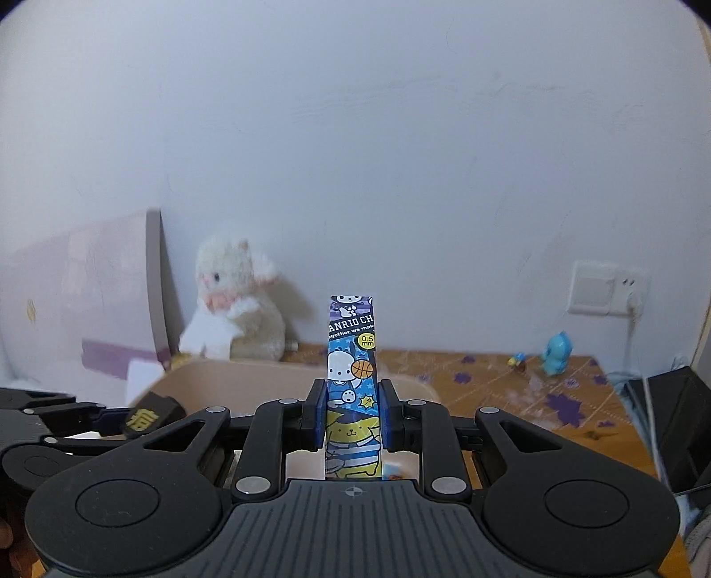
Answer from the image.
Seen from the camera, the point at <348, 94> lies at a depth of 0.439 m.
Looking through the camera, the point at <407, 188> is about 0.484 m away.
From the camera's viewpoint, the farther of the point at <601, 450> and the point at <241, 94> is the point at <241, 94>.
